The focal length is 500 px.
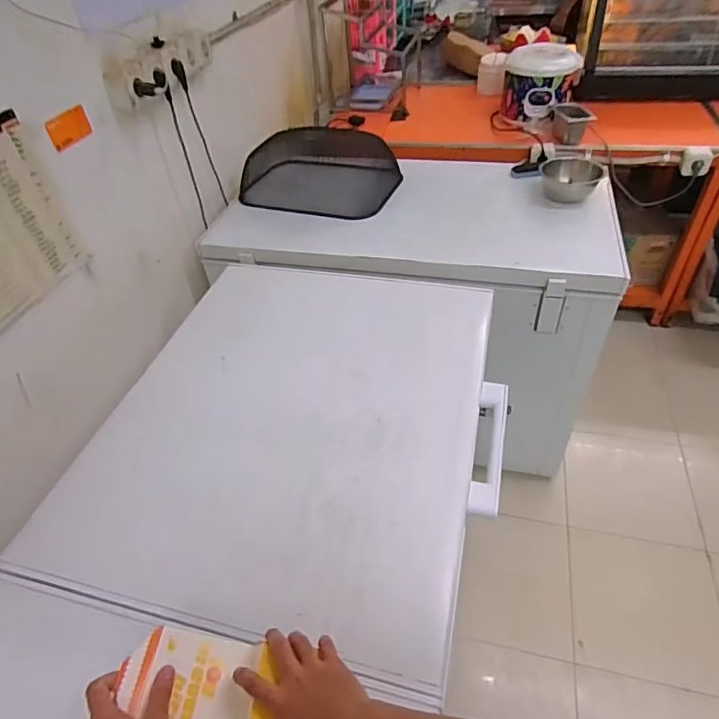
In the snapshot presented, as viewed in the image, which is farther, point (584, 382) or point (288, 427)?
point (584, 382)

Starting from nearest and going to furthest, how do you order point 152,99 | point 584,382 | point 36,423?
1. point 36,423
2. point 152,99
3. point 584,382

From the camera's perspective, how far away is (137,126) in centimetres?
120.1

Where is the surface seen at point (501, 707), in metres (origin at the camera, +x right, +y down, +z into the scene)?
(0.399, 0.980, 1.410)

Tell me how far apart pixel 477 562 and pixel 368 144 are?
142.7cm

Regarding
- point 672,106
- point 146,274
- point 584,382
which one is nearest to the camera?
point 146,274

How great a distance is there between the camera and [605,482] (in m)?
1.879

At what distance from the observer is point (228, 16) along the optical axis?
1.585m

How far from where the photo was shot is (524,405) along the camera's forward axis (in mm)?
1579

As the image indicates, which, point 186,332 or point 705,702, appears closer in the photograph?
point 186,332

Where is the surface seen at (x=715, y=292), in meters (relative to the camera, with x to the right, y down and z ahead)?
(1.624, -0.305, 2.283)

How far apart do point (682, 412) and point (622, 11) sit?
183.2 centimetres

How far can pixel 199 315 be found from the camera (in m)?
1.179

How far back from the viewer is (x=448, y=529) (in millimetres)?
771

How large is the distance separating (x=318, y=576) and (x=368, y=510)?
132 mm

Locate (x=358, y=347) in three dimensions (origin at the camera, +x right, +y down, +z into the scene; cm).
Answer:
(-0.3, -2.9, 116.0)

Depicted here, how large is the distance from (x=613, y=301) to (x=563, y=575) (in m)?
0.916

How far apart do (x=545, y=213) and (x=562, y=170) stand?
0.155m

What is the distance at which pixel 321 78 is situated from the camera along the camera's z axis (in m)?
2.446

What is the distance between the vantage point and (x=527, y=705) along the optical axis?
140.9 cm

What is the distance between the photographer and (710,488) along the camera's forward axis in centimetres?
186.1

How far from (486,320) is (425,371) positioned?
22.7 centimetres

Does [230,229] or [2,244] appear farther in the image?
[230,229]
